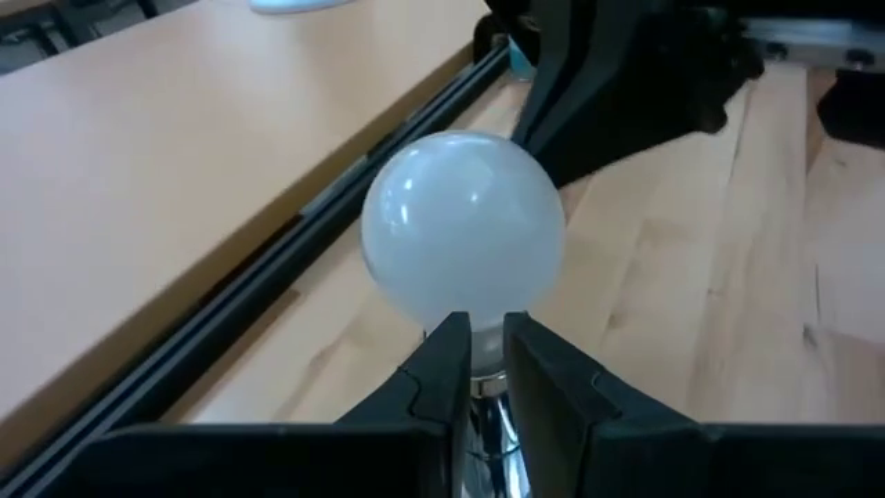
### If the black frame rail near 143,393 stays put, which way does the lightbulb near 462,208 go to reach it, right or left?
A) right
B) left
B) left

### If the black frame rail near 143,393 stays put, does the lightbulb near 462,208 need a nudge closer to the camera or farther from the camera to meet it?
A) closer
B) farther
B) farther

### Take the black frame rail near 143,393 as the reference point: in the frame, is the lightbulb near 462,208 up or down from it?
A) up
B) down
A) up

